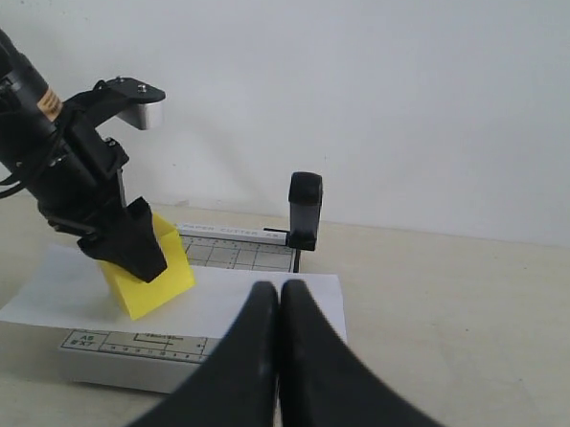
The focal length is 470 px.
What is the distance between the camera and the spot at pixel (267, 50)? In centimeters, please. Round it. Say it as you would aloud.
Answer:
Sixty centimetres.
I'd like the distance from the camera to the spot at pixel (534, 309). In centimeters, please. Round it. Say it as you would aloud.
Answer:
Fifty-three centimetres.
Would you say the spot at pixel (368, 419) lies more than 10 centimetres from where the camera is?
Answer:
Nope.
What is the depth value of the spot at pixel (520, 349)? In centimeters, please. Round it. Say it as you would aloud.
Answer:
Forty-seven centimetres.
